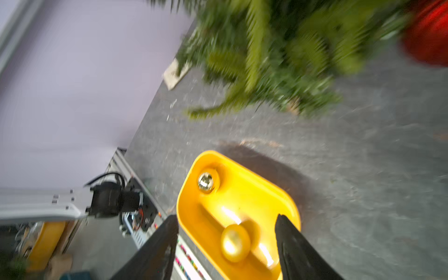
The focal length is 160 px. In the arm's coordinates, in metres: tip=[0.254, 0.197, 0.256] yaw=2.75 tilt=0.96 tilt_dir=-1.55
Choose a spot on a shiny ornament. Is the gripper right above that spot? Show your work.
Shiny ornament: pixel (205, 180)
Spot straight below the gripper: (292, 212)
Gap right in the picture ≈ -0.170 m
Gap up in the picture ≈ 0.060 m
Picture right, in the arm's axes = (cos(yaw), sin(yaw)) = (cos(2.75), sin(2.75)) = (-0.924, 0.382)
Picture up, in the arm's axes = (-sin(yaw), cos(yaw)) = (-0.382, -0.924)
Move = gap right * picture right + gap up * picture up = -0.170 * (-0.924, 0.382) + 0.060 * (-0.382, -0.924) = (0.134, -0.120) m
Target = tip + move = (0.254, 0.197) + (0.134, -0.120) = (0.388, 0.077) m
Distance to move = sqrt(0.134^2 + (-0.120)^2) = 0.180 m
Lined up (within 0.02 m)? 0.180 >= 0.02, so no
